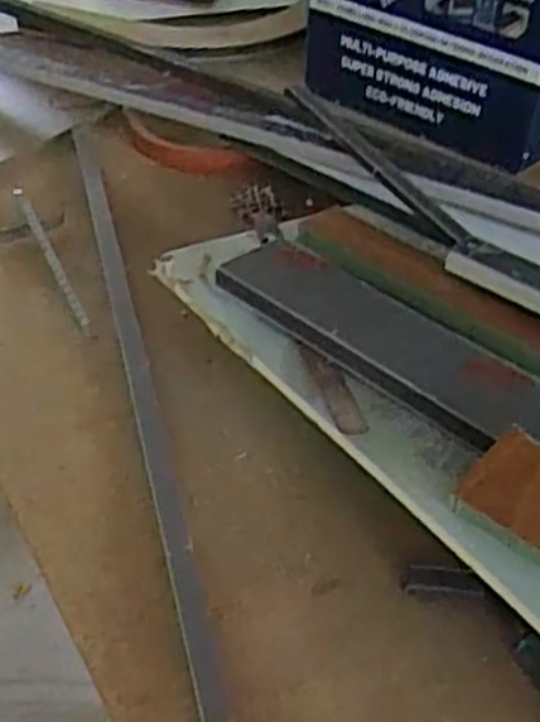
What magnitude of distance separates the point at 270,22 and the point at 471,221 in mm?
461

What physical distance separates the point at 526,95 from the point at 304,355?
1.264ft

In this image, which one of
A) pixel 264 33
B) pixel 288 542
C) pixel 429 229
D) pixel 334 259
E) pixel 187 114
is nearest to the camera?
pixel 288 542

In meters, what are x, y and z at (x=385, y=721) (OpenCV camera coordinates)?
(0.064, 0.198, 0.472)

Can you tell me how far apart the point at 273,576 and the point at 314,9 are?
638 millimetres

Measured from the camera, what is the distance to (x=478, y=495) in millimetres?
496

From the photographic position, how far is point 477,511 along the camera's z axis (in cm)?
49.1

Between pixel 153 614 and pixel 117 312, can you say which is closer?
pixel 153 614

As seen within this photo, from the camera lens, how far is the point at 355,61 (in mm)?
952

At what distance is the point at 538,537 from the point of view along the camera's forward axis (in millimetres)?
478

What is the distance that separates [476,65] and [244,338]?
0.396 meters

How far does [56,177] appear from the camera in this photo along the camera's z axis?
34.06 inches

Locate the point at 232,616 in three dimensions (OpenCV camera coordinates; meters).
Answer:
(-0.022, 0.154, 0.519)

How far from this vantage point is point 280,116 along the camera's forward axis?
0.867m

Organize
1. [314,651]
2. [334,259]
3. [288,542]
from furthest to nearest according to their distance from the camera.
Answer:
1. [334,259]
2. [288,542]
3. [314,651]

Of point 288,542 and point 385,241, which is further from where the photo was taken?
point 385,241

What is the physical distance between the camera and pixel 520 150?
87.3 cm

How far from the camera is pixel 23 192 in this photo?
82.9 cm

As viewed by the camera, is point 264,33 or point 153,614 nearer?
point 153,614

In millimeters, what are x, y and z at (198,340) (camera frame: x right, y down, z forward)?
(-57, -15, 709)

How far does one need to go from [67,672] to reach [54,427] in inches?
23.59

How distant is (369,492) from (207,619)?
0.141 metres

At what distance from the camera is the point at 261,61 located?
1.065 metres
